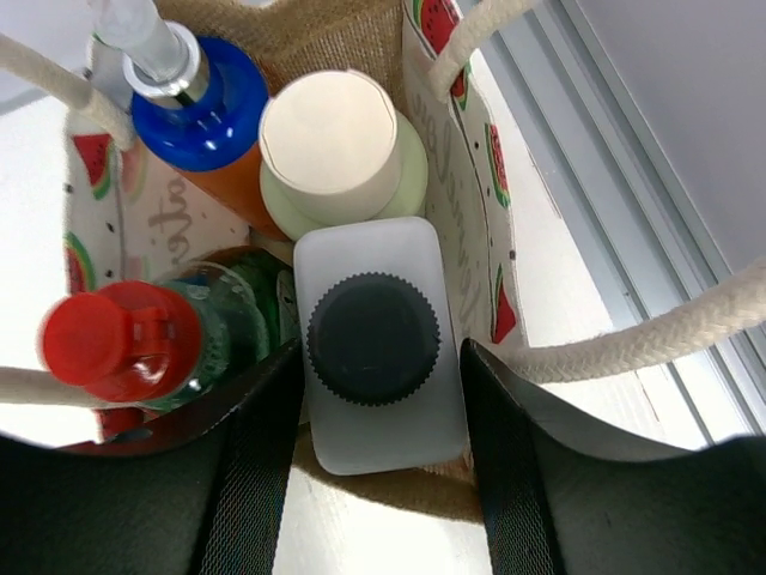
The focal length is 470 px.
Compared with the jaws, the canvas bag at x=460, y=156 is off to the right.
The fingertips would draw even with the canvas bag at x=460, y=156 after a forward move of 0.078 metres.
The lateral shift required before the jaws line up with the square black-capped bottle at x=375, y=338 is 0.002 metres to the left.
The camera depth at the square black-capped bottle at x=375, y=338 is 0.122 metres.
